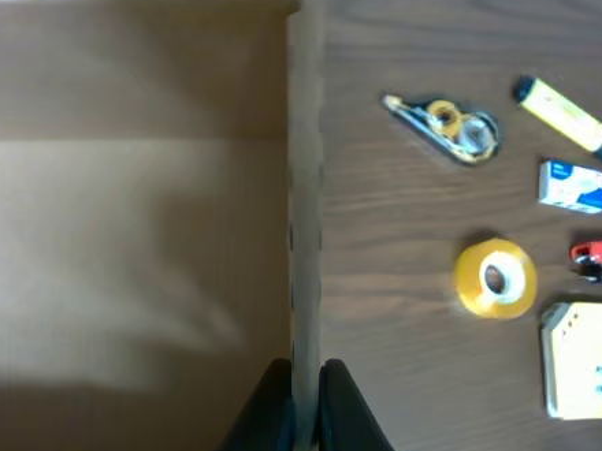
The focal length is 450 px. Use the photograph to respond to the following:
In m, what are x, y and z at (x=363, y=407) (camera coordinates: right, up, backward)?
(0.010, -0.029, -0.071)

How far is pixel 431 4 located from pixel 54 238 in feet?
1.147

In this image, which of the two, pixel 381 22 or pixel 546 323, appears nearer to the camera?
pixel 546 323

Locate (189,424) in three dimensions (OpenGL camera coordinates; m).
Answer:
(-0.044, -0.078, -0.174)

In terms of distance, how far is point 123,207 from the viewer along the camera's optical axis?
17.4 centimetres

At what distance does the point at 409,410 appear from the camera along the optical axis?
0.294 metres

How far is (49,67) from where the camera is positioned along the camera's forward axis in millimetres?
115

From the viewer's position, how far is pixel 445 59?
366 millimetres

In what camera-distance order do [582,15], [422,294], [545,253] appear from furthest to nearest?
1. [582,15]
2. [545,253]
3. [422,294]

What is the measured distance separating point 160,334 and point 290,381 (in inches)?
4.28

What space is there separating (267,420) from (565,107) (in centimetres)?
39.1

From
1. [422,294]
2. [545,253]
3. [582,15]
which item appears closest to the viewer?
[422,294]

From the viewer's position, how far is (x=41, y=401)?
0.168 metres

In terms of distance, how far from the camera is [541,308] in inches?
13.06

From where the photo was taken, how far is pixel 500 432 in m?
0.303

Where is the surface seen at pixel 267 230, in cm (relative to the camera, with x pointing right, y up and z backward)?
(-1.3, -0.2, -17.2)

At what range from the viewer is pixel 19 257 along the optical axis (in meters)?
0.171

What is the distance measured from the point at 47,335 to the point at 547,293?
0.330 metres

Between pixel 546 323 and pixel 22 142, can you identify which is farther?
pixel 546 323

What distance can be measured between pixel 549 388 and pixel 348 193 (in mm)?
200

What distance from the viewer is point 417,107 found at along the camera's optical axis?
0.339 m

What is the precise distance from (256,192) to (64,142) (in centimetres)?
7.7

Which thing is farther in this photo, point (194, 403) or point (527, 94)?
point (527, 94)
